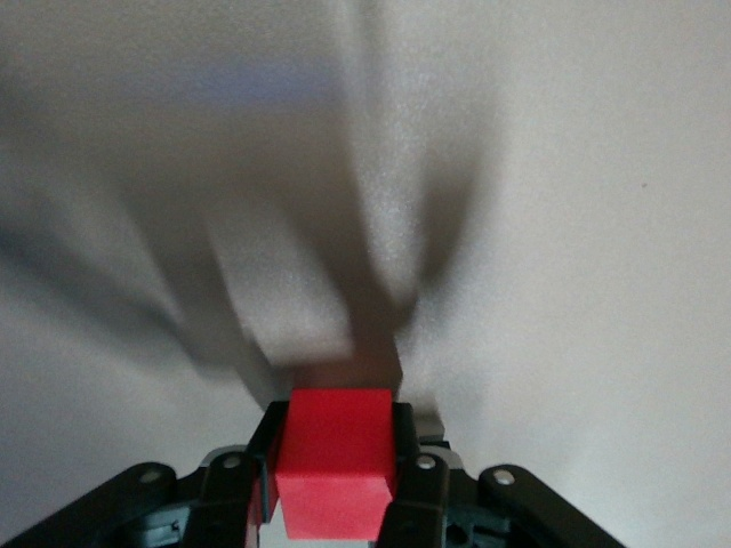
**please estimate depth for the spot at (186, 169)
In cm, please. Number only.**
10.5

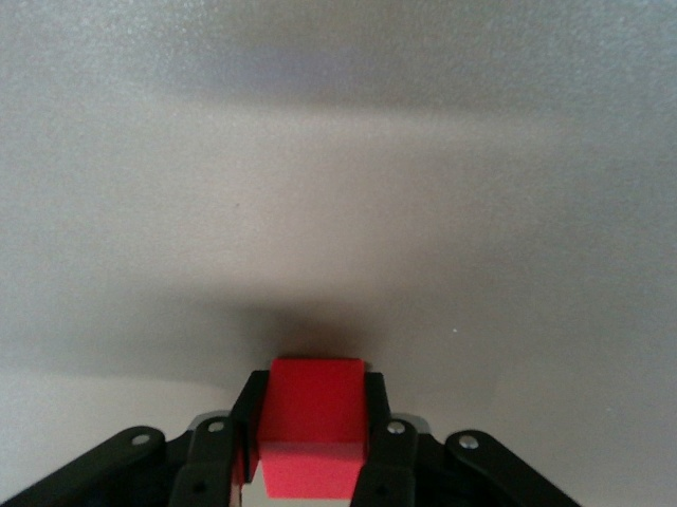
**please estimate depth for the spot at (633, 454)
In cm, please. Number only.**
16.8

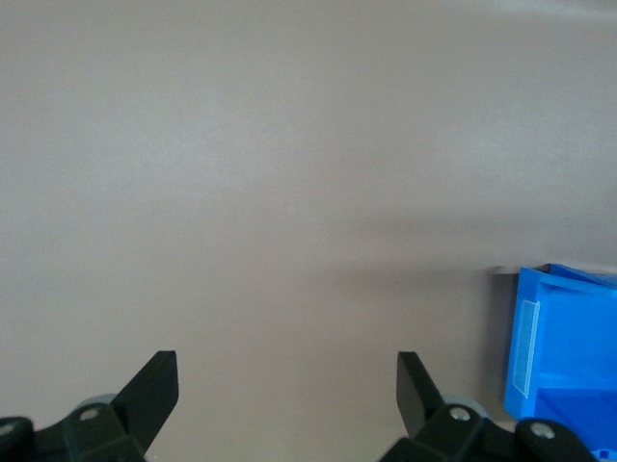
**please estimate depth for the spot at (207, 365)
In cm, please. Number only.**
64.6

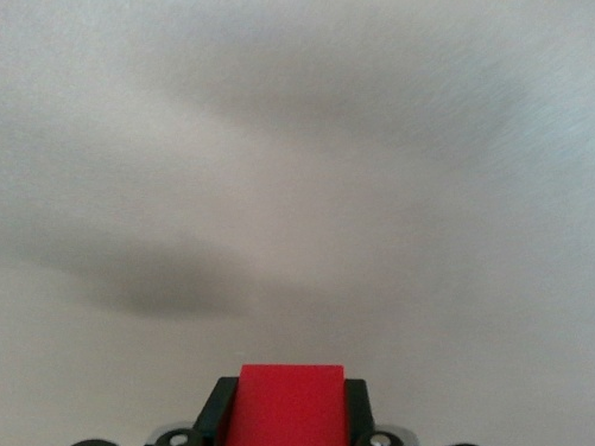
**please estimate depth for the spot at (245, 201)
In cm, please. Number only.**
19.2

